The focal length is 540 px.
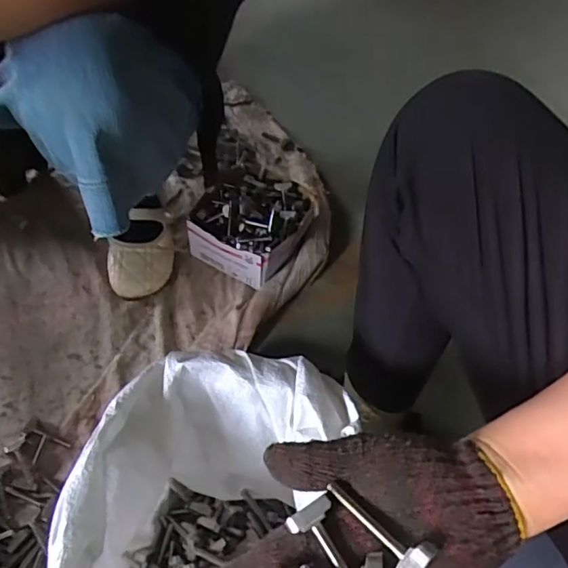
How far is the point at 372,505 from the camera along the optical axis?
0.283 metres

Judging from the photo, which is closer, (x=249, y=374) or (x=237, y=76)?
(x=249, y=374)

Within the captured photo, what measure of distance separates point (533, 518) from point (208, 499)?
373 millimetres

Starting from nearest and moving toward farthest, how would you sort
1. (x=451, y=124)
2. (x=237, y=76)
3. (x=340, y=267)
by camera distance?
1. (x=451, y=124)
2. (x=340, y=267)
3. (x=237, y=76)

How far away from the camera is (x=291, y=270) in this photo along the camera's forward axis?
77.3 cm

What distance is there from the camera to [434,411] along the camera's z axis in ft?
2.187

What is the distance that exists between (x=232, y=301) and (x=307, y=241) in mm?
145

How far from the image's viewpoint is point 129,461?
46.5 cm

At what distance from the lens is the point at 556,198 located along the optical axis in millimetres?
384

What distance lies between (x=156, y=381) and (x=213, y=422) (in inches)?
2.81

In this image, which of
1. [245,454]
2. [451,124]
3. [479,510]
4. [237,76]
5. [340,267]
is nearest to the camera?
[479,510]

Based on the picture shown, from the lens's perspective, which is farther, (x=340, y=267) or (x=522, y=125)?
(x=340, y=267)

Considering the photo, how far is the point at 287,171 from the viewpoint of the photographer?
934 mm

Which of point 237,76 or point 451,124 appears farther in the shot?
point 237,76

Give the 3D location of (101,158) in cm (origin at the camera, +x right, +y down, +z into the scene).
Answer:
(-13.8, -9.4, 40.8)

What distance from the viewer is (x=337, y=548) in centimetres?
27.6

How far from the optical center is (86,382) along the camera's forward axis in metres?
0.686

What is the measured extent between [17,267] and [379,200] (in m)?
0.597

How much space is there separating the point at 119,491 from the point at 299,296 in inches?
15.02

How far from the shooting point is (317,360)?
0.717 m

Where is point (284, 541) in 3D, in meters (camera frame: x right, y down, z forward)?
(0.000, 0.136, 0.287)

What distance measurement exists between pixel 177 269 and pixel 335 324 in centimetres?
25.1

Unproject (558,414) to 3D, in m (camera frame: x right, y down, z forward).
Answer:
(0.146, 0.069, 0.288)
